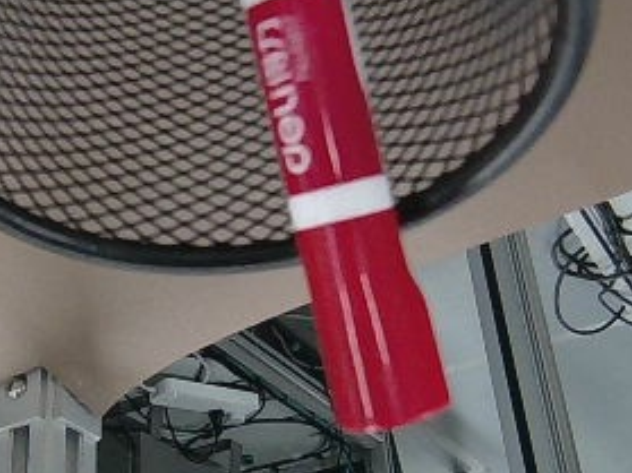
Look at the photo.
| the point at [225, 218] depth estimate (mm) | 176 |
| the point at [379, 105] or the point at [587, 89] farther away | point at [587, 89] |
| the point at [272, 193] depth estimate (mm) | 177 |
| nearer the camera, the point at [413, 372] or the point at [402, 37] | point at [413, 372] |
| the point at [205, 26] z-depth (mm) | 182 |
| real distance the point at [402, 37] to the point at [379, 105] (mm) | 11 |
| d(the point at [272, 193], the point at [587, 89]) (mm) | 147 |
